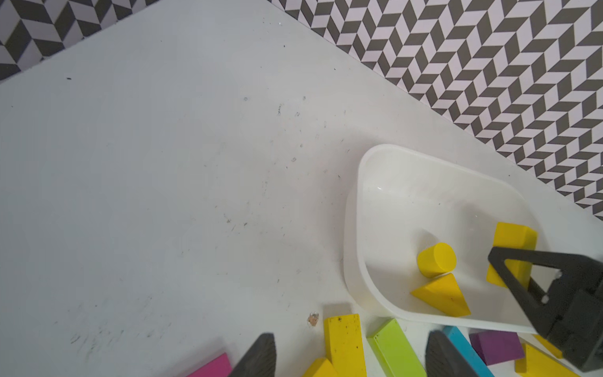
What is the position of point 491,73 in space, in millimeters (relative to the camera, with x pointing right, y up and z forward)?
(303, 173, 384)

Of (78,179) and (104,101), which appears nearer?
(78,179)

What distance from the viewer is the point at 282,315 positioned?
0.24m

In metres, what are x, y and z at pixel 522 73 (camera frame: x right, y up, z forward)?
(0.341, 0.167, 0.365)

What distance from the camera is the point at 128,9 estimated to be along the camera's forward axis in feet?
1.26

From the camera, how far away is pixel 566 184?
0.45 meters

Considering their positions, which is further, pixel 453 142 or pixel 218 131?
pixel 453 142

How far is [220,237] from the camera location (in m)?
0.25

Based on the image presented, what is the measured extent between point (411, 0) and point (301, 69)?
183 mm

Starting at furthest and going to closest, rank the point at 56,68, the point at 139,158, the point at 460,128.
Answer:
the point at 460,128
the point at 56,68
the point at 139,158

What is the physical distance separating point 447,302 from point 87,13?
0.50 m

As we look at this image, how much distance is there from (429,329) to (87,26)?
0.51 metres

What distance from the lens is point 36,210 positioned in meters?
0.23

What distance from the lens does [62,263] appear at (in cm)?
21.7

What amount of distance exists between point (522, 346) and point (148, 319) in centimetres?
37.7

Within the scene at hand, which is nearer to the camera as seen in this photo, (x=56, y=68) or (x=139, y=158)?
(x=139, y=158)

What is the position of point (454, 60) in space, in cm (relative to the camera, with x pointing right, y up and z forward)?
(24.6, 19.2, 39.3)

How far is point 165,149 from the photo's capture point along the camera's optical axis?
0.912 feet

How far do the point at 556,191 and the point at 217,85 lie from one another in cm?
63.4

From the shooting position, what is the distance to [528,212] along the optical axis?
290mm

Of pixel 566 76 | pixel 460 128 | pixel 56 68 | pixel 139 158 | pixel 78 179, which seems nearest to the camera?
pixel 78 179

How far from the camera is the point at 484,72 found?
38.6 centimetres

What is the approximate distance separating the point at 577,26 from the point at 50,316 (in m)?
0.61
